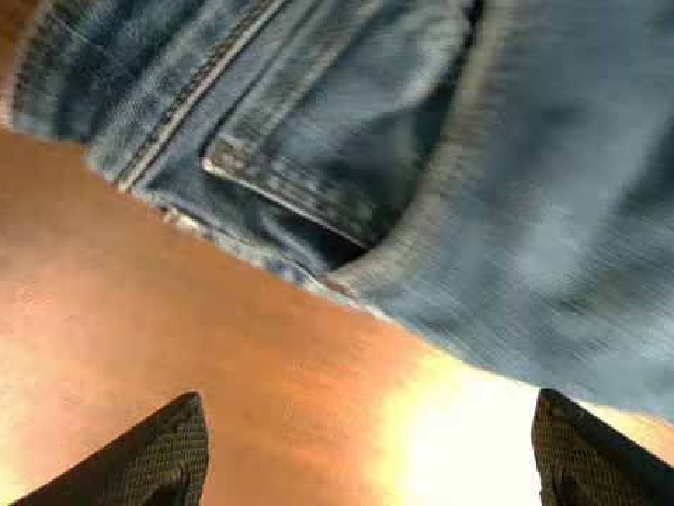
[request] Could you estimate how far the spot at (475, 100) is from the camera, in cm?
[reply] Depth: 16.1 cm.
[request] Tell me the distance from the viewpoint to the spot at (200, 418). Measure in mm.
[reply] 96 mm.
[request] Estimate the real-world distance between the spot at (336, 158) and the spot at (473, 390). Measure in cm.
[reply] approx 12.7 cm
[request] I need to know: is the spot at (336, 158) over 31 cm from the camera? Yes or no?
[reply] No
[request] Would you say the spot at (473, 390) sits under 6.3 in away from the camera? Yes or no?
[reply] No
